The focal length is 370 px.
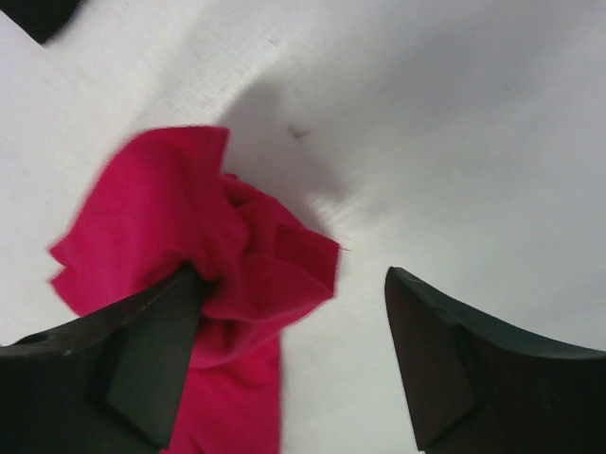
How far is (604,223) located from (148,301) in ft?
0.80

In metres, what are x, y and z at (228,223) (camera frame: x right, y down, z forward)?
(-0.028, -0.001, 0.145)

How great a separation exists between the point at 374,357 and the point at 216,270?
0.609 ft

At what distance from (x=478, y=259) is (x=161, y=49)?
22.1cm

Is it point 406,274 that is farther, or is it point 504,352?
point 406,274

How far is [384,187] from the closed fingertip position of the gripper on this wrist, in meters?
0.10

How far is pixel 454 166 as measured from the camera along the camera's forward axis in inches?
8.16

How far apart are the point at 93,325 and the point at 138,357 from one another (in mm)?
13

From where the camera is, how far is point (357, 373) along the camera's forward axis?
0.946 ft

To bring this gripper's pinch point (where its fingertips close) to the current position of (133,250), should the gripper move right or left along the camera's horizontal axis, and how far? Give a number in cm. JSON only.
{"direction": "left", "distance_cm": 5.5}

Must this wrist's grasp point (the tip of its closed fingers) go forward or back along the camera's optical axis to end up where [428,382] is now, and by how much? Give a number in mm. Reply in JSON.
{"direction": "back", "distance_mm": 49}

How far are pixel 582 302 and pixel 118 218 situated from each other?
27.1cm

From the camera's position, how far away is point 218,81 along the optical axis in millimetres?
203

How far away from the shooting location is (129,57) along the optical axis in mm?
204

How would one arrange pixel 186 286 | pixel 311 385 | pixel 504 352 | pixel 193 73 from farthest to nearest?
pixel 311 385, pixel 193 73, pixel 186 286, pixel 504 352

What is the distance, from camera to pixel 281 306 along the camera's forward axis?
0.496 feet

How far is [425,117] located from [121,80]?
6.71 inches

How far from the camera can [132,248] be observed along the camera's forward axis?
0.431 feet

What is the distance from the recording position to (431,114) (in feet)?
0.65

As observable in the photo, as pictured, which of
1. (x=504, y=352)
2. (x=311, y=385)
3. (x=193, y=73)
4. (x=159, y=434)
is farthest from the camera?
(x=311, y=385)

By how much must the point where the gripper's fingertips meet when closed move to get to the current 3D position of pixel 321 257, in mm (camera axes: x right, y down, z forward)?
(13, -2, 41)

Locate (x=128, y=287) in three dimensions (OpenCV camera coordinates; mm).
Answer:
(-63, 22, 135)

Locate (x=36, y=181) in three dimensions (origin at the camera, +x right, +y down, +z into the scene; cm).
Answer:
(-17.8, -3.0, 24.8)

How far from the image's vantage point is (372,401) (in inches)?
11.82

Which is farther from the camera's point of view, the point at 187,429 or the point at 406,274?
the point at 187,429

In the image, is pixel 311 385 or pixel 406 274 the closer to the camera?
pixel 406 274

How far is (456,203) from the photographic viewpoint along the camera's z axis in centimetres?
21.7
